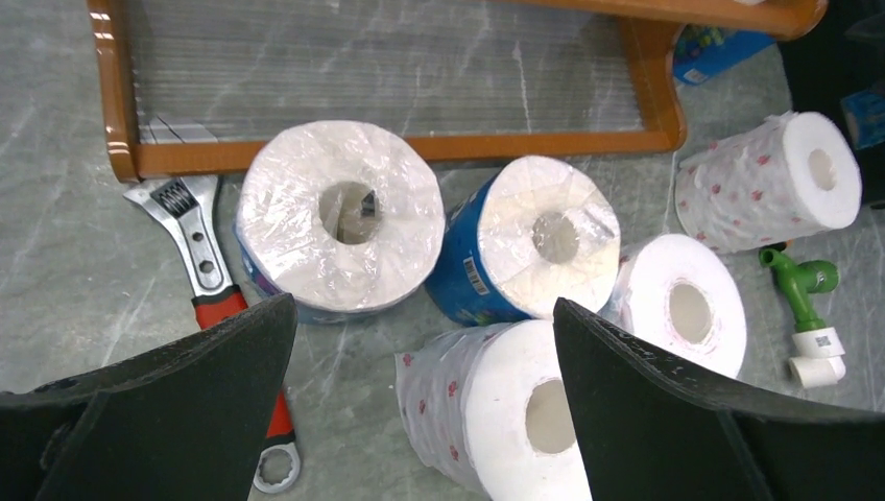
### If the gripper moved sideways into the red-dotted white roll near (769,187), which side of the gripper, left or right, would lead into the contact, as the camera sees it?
Right

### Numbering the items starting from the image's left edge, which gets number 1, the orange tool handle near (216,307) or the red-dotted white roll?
The orange tool handle

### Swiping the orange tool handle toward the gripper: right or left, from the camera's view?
Right

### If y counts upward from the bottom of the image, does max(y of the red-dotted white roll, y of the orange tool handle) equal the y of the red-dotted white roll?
Yes

